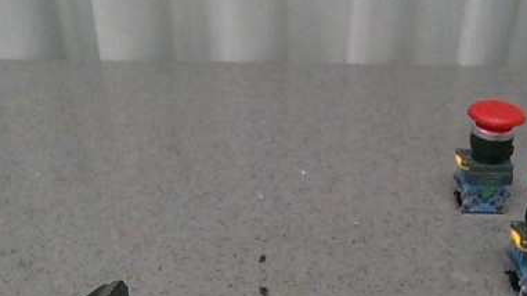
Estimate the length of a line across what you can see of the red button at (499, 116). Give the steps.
True size ~ 3.7 cm
Edge pixels: (467, 111), (525, 121)
Size in the image = sqrt((525 - 467)**2 + (121 - 111)**2) = 59 px
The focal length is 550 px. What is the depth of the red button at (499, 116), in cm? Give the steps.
Distance = focal length * true size / size in the image = 550 * 3.7 / 59 = 34.5 cm
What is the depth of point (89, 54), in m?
0.732
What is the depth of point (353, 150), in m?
0.489
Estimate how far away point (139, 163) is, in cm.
46.8
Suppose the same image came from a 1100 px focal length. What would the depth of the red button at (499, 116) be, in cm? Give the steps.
Distance = focal length * true size / size in the image = 1100 * 3.7 / 59 = 69.0 cm
